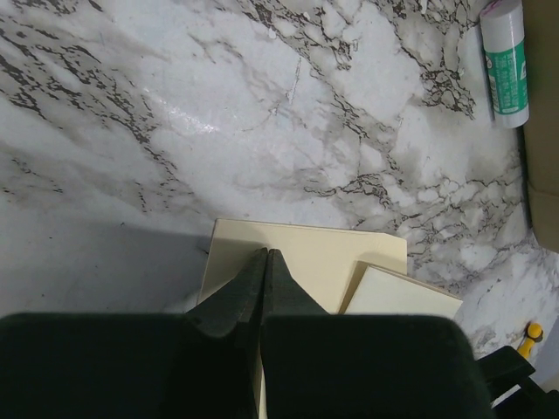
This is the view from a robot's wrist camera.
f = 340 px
### What is the distance between the camera and pixel (x=493, y=28) (centimetres)? Leave out the unit.
19.0

### How far back from the lens is pixel (x=332, y=209) (centimetres)? Leave out the unit.
17.2

### Tell me the distance from the viewpoint to pixel (x=500, y=368). Answer in centimetres. Leave out the unit.
22.6

